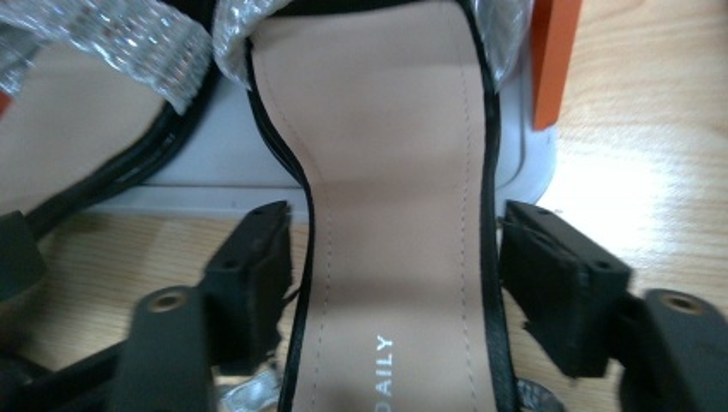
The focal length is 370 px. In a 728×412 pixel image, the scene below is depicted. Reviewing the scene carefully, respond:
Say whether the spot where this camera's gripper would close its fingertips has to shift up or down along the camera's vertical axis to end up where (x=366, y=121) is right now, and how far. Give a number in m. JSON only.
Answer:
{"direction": "up", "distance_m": 0.033}

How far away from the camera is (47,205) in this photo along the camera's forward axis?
131mm

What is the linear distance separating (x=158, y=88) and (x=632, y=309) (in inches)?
5.77

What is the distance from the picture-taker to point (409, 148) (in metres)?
0.111

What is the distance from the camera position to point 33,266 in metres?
0.117

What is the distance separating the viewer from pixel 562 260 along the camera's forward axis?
69 mm

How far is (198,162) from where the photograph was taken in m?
0.146

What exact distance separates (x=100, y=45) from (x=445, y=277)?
12.4cm

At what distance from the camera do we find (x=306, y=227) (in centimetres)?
14.0

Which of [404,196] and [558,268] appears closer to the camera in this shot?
[558,268]

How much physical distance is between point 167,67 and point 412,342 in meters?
0.120

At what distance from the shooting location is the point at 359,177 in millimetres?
112

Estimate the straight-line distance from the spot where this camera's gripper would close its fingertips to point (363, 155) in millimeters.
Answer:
23

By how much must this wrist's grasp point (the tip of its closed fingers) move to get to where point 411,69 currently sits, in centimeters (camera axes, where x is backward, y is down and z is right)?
(-0.7, -5.0, 0.7)

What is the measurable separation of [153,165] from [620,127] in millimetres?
168

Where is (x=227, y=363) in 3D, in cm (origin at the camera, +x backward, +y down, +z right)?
(-7.0, 3.0, -2.6)

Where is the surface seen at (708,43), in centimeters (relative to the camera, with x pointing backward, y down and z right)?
(-12.4, -5.4, 11.5)

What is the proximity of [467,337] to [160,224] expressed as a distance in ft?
0.425

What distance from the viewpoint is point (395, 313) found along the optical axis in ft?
0.298

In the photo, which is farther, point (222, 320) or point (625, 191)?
point (625, 191)

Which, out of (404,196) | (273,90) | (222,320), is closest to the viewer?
(222,320)

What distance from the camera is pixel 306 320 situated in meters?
0.082

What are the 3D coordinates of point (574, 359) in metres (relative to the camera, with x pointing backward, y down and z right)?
(-0.068, 0.028, 0.039)

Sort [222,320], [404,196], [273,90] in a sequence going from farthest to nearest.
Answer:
1. [273,90]
2. [404,196]
3. [222,320]

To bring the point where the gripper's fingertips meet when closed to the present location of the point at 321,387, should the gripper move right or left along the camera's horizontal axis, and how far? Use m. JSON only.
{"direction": "left", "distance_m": 0.018}

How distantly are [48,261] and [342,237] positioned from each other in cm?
14.5
